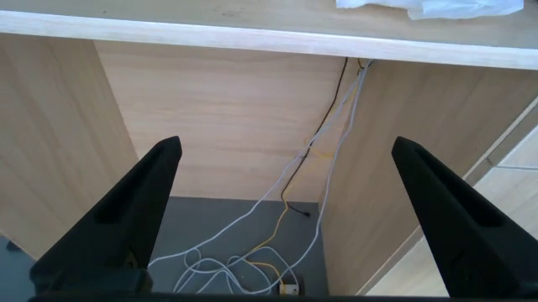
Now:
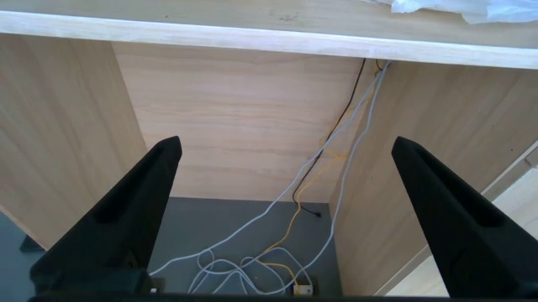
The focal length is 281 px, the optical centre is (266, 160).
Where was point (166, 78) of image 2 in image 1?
[149, 77]
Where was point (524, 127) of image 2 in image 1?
[487, 125]
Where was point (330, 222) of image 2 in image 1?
[316, 221]
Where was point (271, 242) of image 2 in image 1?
[258, 241]
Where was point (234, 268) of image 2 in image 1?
[220, 267]
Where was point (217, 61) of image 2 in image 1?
[199, 60]
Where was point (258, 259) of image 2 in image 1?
[245, 258]
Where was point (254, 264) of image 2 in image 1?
[240, 263]
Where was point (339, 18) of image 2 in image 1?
[287, 14]
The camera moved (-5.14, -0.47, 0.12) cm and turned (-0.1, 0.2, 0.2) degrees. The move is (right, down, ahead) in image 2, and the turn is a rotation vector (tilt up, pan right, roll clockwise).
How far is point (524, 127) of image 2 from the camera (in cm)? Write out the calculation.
Same point in image 1: (487, 125)
Lens distortion: small
Corrected for the turn = (487, 125) rotated by (0.1, -0.2, -0.2) degrees = (485, 124)
Disparity in x = 485 − 524 = -39 px
Pixels from centre = 485 − 266 = 219 px
Depth = (focal length × move right − pixels from centre × move ahead) ÷ disparity = (281 × (-5.14) − 219 × 0.12) ÷ (-39) = (-1444.34 − 26.28) ÷ (-39) = -1470.62 ÷ (-39) = 37.7 cm
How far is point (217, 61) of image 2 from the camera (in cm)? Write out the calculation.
Same point in image 1: (199, 60)
Lens distortion: small
Corrected for the turn = (199, 60) rotated by (0.1, -0.2, -0.2) degrees = (198, 60)
Disparity in x = 198 − 217 = -19 px
Pixels from centre = 198 − 266 = -68 px
Depth = (focal length × move right − pixels from centre × move ahead) ÷ disparity = (281 × (-5.14) − (-68) × 0.12) ÷ (-19) = (-1444.34 − (-8.16)) ÷ (-19) = -1436.18 ÷ (-19) = 75.6 cm
